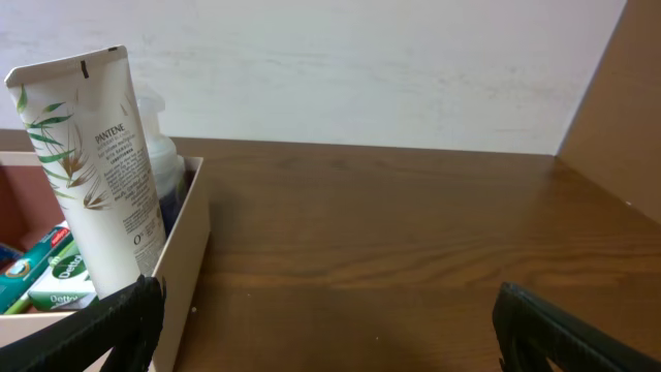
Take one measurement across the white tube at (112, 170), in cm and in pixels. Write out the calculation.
Actual size ≈ 5.6 cm
Edge pixels: (51, 184), (149, 163)
Size in the image = √((149 - 51)² + (184 - 163)²) = 100 px
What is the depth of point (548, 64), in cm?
59.3
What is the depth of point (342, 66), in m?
0.564
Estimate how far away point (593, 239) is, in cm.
43.6
